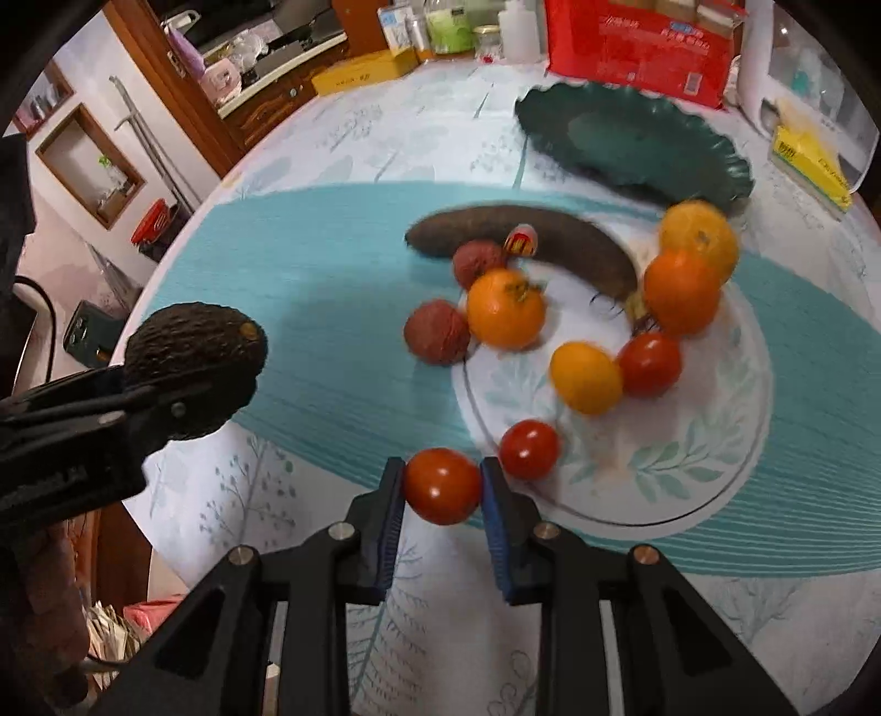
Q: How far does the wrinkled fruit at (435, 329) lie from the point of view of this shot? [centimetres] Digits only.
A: 15.6
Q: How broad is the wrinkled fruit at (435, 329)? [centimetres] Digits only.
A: 3.1
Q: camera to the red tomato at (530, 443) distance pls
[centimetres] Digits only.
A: 13.3
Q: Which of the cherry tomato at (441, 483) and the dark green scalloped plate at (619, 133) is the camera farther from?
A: dark green scalloped plate
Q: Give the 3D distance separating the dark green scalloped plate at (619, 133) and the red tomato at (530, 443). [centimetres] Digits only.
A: 31.3
